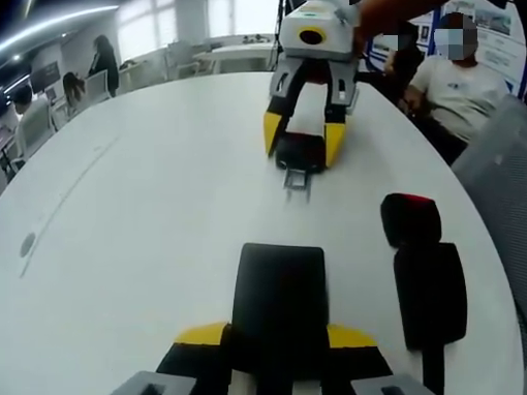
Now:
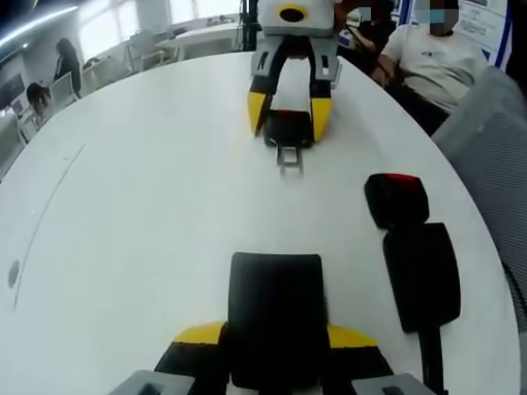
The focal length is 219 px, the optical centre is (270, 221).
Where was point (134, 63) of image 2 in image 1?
[170, 71]
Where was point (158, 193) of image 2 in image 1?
[177, 194]
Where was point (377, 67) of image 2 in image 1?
[402, 97]
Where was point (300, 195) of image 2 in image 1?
[312, 210]
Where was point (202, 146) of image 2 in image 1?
[224, 156]
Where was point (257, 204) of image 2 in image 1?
[270, 214]
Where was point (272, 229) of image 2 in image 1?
[281, 238]
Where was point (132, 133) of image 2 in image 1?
[159, 137]
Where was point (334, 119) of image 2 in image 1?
[349, 144]
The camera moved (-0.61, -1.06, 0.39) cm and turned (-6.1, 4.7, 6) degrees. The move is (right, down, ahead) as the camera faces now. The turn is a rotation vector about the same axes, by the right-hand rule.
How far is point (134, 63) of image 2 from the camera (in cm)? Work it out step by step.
Same point in image 1: (170, 71)
Lens distortion: too large to triangulate
Depth by eye ≈ 210.7 cm
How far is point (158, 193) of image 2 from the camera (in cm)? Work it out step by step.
Same point in image 1: (177, 194)
Lens distortion: too large to triangulate
Depth by eye ≈ 18.2 cm
